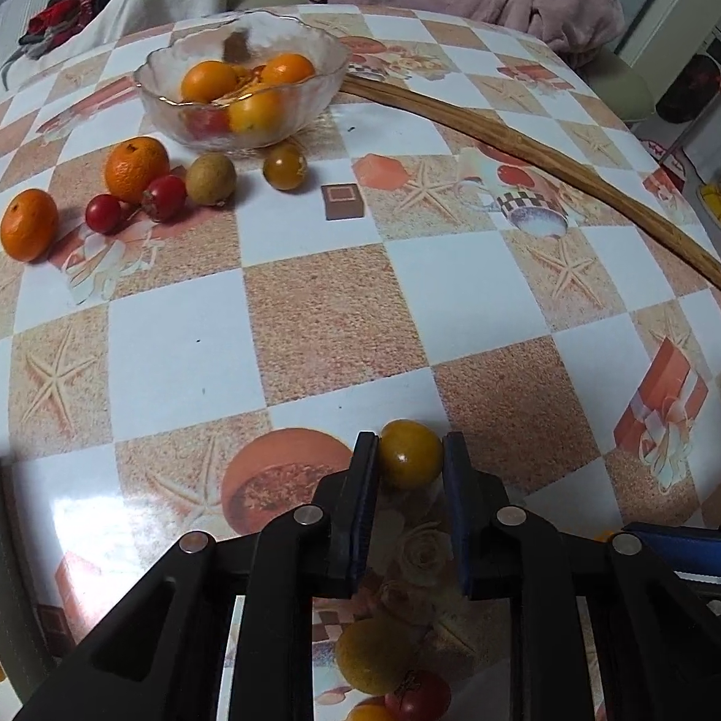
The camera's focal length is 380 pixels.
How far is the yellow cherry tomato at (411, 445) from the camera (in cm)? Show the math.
Real size ≈ 2.3 cm
Opposite edges: (411, 420), (411, 490)
Size in the image = 490 - 420 = 70 px
Depth = focal length * real size / size in the image = 380 * 2.3 / 70 = 12.5 cm
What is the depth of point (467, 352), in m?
0.160
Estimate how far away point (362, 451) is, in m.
0.108
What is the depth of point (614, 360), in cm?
18.0
